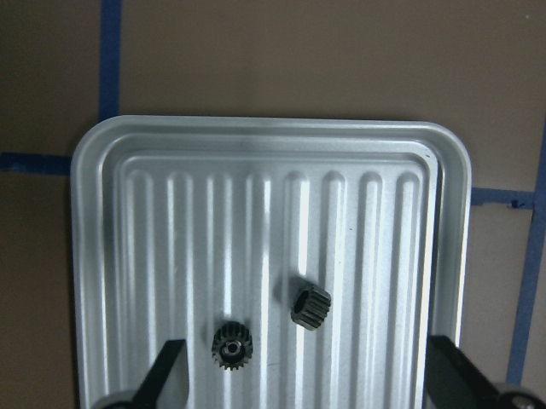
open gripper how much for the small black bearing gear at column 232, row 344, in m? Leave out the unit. 0.021
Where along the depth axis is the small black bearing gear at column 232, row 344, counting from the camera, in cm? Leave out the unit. 21.2
